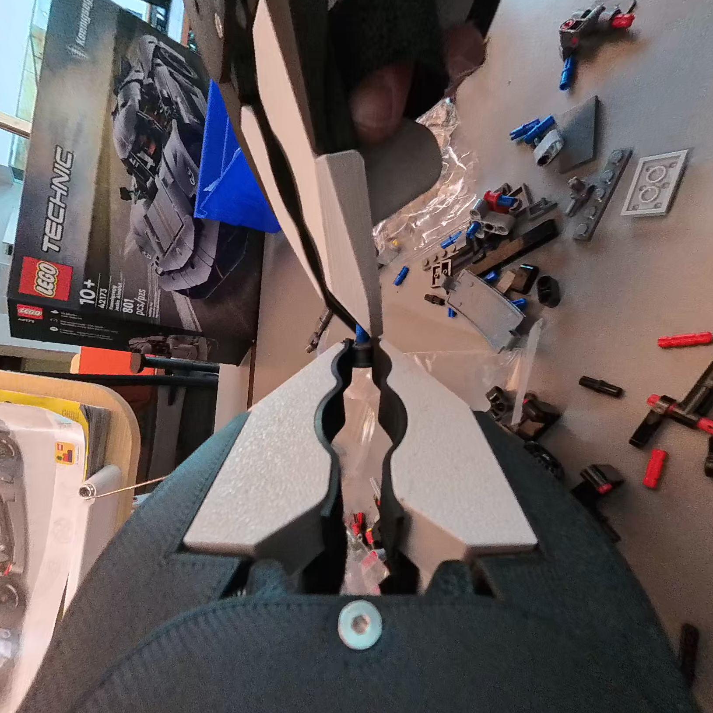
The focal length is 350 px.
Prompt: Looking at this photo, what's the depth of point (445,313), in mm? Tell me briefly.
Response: Measured from the camera, point (445,313) is 240 millimetres away.

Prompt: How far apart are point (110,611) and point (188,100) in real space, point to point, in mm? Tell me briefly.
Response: The straight-line distance between point (110,611) and point (188,100) is 617 millimetres.

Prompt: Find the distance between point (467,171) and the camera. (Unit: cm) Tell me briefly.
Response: The distance between the lens and point (467,171) is 24.2 centimetres.

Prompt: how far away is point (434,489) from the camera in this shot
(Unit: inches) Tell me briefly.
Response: The depth of point (434,489) is 2.8 inches.

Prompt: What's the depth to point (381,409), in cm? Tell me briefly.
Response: The distance from the camera to point (381,409) is 10.4 centimetres.

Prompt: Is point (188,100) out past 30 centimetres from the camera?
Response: Yes

